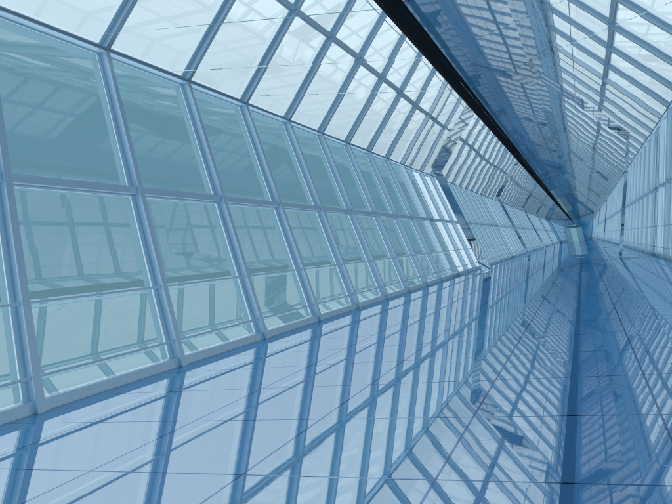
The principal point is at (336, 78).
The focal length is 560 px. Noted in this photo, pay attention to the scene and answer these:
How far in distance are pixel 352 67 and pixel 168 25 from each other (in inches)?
113

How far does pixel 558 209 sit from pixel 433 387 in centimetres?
5586

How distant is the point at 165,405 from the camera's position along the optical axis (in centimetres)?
466

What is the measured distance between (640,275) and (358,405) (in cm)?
1013

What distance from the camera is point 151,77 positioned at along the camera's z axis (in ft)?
163

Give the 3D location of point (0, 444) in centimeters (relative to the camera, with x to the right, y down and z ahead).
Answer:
(-242, 263, 400)

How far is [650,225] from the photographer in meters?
19.2

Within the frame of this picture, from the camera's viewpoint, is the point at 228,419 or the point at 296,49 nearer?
the point at 228,419

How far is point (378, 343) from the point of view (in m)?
6.65

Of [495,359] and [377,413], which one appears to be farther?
[495,359]

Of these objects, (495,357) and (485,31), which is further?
(485,31)

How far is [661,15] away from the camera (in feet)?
29.8

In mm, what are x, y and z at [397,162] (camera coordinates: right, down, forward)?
(2417, 3292, 21888)

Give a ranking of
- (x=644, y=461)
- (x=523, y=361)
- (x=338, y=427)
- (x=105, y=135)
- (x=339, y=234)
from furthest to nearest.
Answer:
(x=105, y=135)
(x=339, y=234)
(x=523, y=361)
(x=338, y=427)
(x=644, y=461)

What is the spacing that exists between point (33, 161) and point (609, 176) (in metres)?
47.7

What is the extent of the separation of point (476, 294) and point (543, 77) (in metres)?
4.91

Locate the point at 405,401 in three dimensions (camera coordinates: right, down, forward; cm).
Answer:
(48, 224, 385)

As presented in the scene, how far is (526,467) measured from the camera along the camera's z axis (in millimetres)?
2491

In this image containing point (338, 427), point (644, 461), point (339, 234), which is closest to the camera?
point (644, 461)

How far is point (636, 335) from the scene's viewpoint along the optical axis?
5.27m

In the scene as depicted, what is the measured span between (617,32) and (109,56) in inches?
323

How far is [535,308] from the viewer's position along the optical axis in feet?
27.0

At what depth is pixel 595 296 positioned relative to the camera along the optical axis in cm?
891
